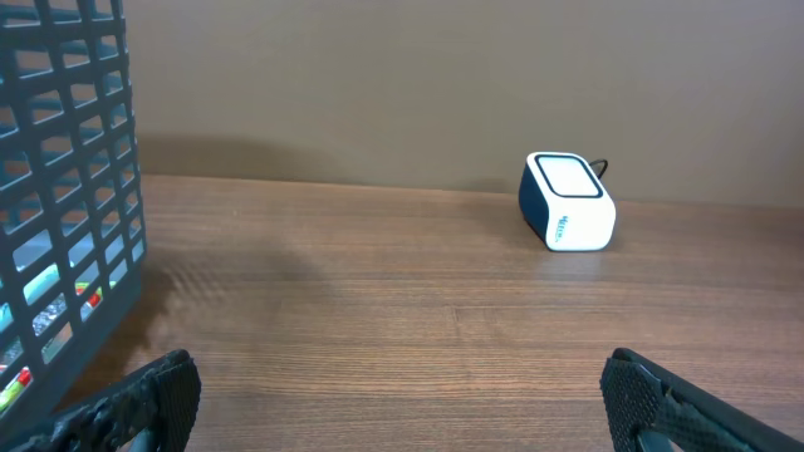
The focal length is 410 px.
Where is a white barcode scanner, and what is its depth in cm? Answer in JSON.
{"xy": [565, 201], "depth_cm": 48.0}
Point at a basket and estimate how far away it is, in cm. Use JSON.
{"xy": [70, 199], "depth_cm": 25.8}
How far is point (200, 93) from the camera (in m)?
0.548
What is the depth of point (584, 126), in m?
0.600
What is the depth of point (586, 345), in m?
0.361
